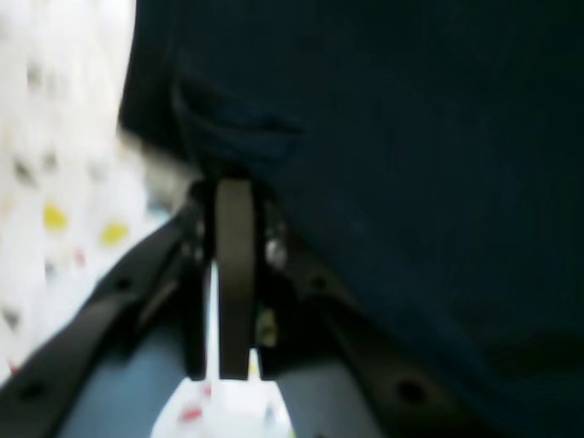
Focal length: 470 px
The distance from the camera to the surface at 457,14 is 171 millimeters.
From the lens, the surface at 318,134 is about 168 millimeters away.
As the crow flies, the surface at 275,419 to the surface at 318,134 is 111 millimeters.
